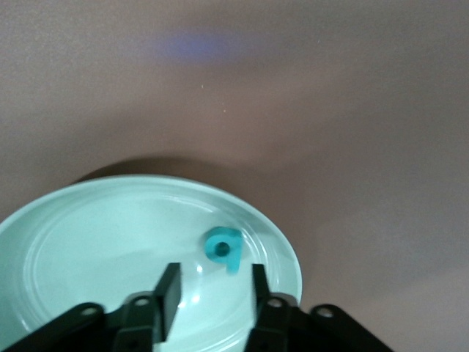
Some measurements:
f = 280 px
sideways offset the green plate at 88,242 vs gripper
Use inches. 3.2 in left
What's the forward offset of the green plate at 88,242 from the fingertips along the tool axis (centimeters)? roughly 1.4 cm
